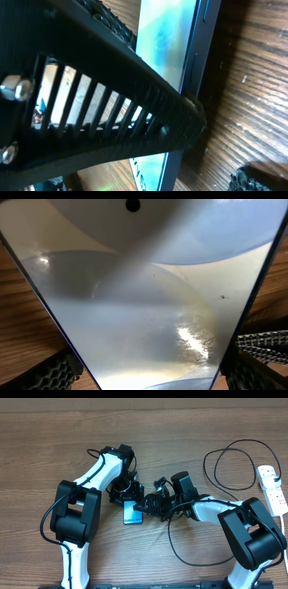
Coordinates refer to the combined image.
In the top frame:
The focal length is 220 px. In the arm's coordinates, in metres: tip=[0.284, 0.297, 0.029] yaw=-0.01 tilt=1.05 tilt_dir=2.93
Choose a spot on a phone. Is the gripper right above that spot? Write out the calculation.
Phone: at (168, 36)
Spot straight below the gripper: (203, 151)
Error right in the picture ≈ -0.012 m
Error up in the picture ≈ 0.059 m
Picture right, in the arm's axes = (cos(yaw), sin(yaw)) = (cos(-0.01), sin(-0.01)) = (1.000, -0.010)
Picture up, in the arm's axes = (-sin(yaw), cos(yaw)) = (0.010, 1.000)
Move = error right · picture right + error up · picture up = -0.012 · (1.000, -0.010) + 0.059 · (0.010, 1.000) = (-0.011, 0.059) m
New position = tip + move = (0.284, 0.297) + (-0.011, 0.059) = (0.273, 0.356) m
Length of the move = √((-0.011)² + 0.059²) = 0.060 m
Lined up (within 0.02 m)? 0.060 ≥ 0.02, so no
